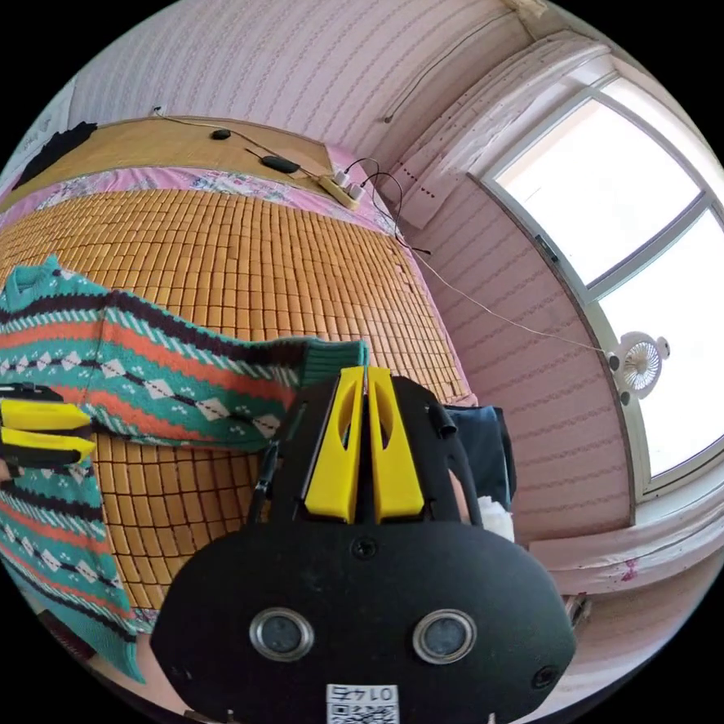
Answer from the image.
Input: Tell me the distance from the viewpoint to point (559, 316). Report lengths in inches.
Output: 31 inches
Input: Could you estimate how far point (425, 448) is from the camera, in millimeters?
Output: 72 millimeters
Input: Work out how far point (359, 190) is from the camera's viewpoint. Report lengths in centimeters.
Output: 71 centimeters
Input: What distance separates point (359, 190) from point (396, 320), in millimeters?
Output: 549 millimeters
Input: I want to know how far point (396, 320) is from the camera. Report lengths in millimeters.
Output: 576 millimeters
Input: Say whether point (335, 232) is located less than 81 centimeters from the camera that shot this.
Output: Yes
